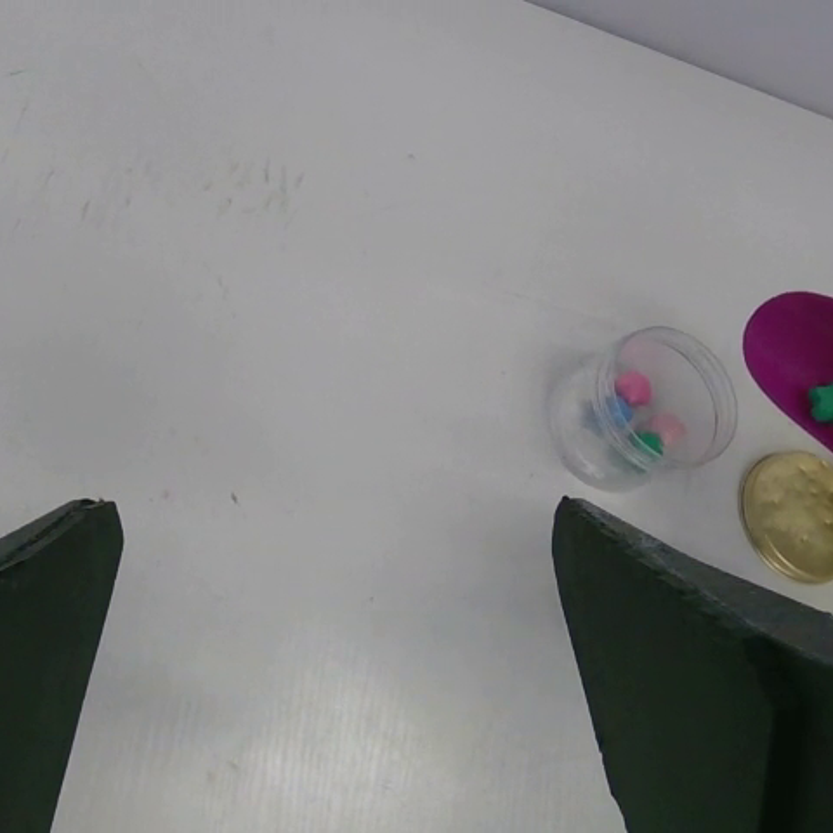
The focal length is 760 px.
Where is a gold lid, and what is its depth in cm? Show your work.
Location: (802, 507)
Edge pixels: (786, 453), (818, 581)
Size in the image = sqrt((818 - 786)^2 + (581 - 453)^2) = 132 px
True size: about 8.0 cm
Depth = focal length * true size / size in the image = 760 * 8.0 / 132 = 46.1 cm
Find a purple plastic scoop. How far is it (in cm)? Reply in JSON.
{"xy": [818, 342], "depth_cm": 36.5}
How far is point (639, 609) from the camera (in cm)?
10.5
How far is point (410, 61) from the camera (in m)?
0.524
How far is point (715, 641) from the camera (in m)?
0.083
